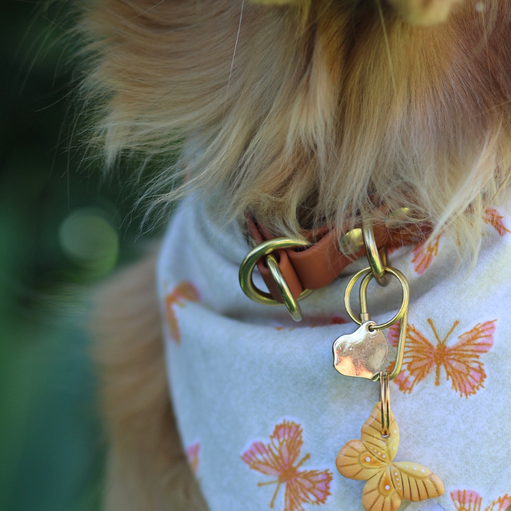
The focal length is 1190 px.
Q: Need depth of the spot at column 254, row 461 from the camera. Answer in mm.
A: approx. 556 mm
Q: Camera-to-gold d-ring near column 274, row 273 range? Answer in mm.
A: approx. 524 mm
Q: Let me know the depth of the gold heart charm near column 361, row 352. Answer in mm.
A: approx. 511 mm
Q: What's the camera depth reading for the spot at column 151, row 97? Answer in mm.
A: approx. 559 mm
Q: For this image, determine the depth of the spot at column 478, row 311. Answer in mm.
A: approx. 528 mm
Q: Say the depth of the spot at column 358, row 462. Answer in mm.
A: approx. 514 mm
